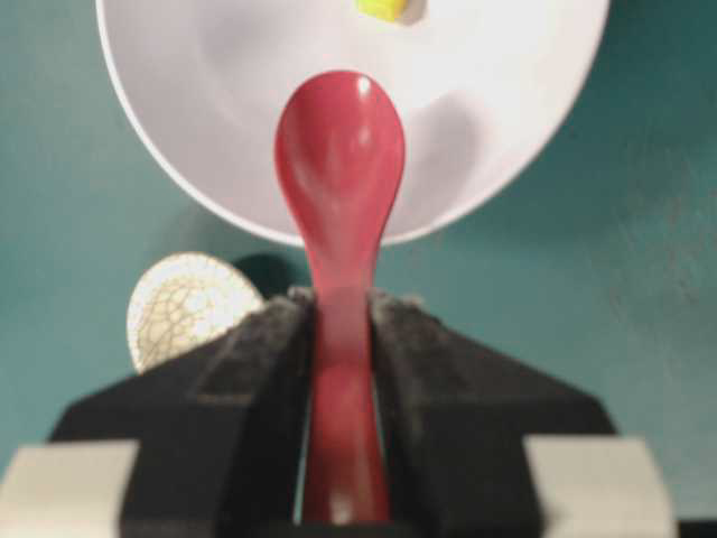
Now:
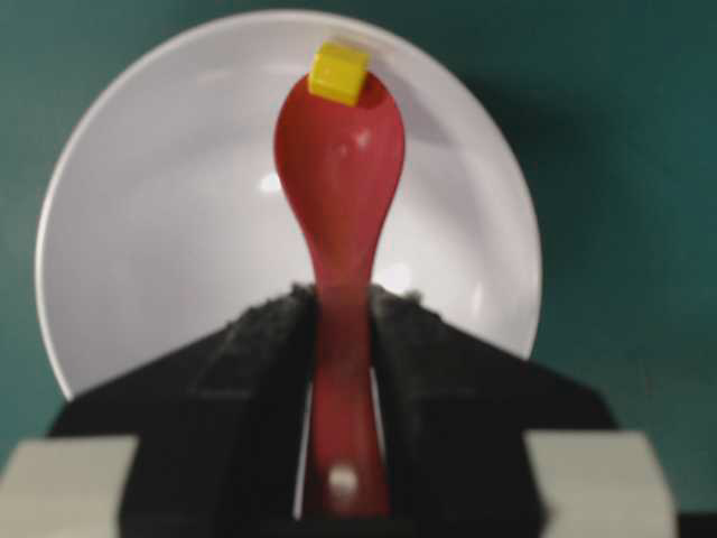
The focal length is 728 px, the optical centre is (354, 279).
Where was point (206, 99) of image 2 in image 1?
out of view
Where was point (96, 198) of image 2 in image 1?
out of view
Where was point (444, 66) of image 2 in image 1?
out of view
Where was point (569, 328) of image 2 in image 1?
[647, 56]
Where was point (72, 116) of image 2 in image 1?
out of view
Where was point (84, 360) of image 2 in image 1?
[149, 89]
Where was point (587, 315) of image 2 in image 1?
[667, 40]
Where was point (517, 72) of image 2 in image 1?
out of view
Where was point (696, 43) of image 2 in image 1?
out of view
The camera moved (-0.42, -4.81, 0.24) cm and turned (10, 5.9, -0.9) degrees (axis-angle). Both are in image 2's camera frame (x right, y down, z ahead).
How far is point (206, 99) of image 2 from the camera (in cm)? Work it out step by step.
Match in image 1: out of view, so can't triangulate
Estimated depth ≈ 24.0 cm
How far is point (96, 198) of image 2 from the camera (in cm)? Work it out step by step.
Match in image 1: out of view, so can't triangulate
Estimated depth ≈ 23.8 cm
